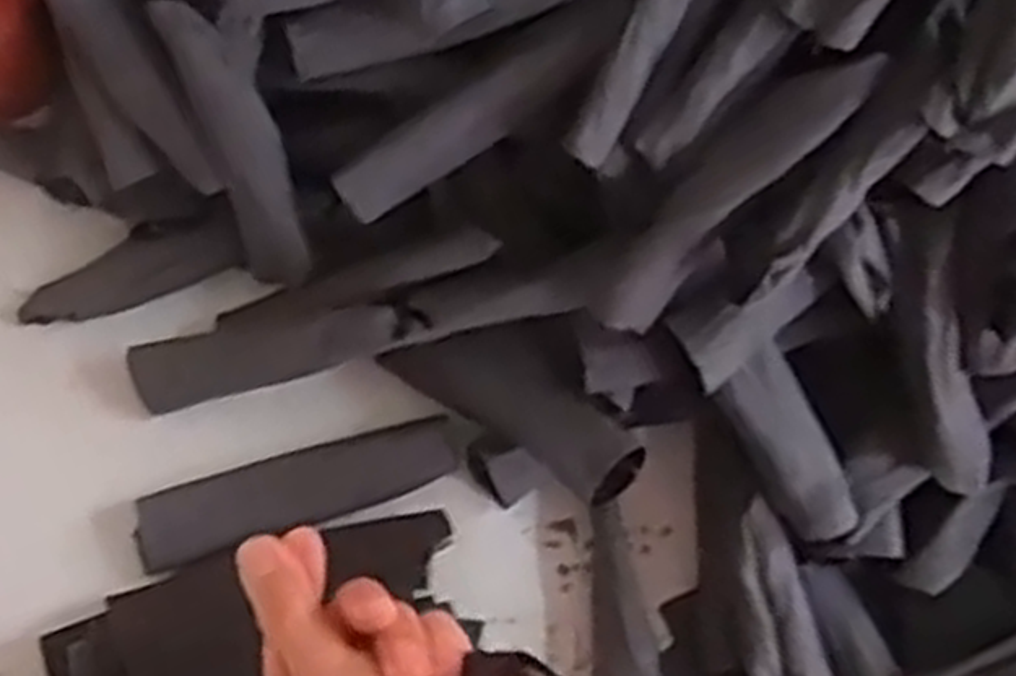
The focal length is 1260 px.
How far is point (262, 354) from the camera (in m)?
0.582
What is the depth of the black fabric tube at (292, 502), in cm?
58.8
